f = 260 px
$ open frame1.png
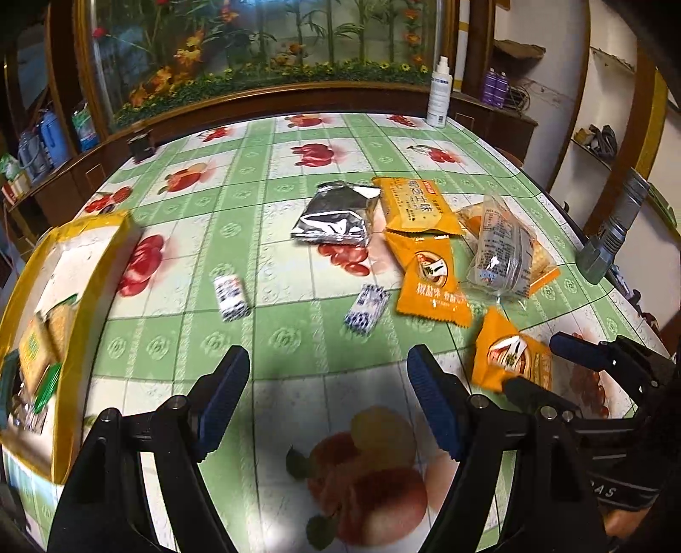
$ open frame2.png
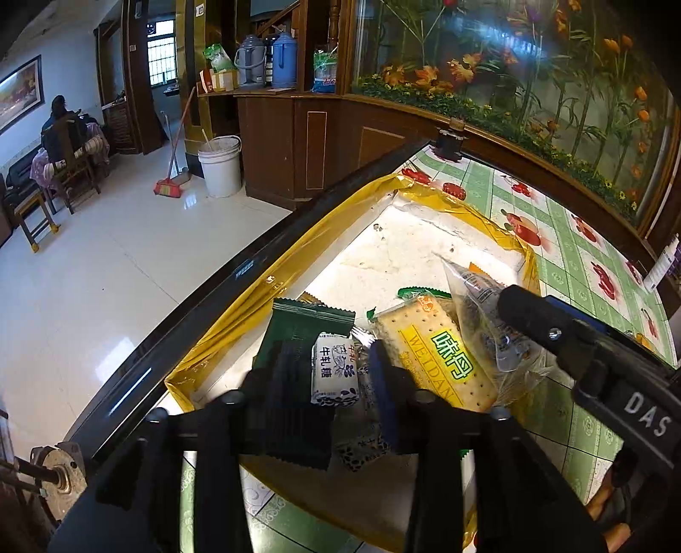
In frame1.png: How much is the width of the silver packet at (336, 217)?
6.0 cm
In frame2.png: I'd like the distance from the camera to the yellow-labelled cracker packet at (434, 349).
14.0 cm
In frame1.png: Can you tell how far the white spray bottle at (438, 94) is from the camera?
42.5 cm
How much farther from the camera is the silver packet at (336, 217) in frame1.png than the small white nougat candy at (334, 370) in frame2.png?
10.6 cm
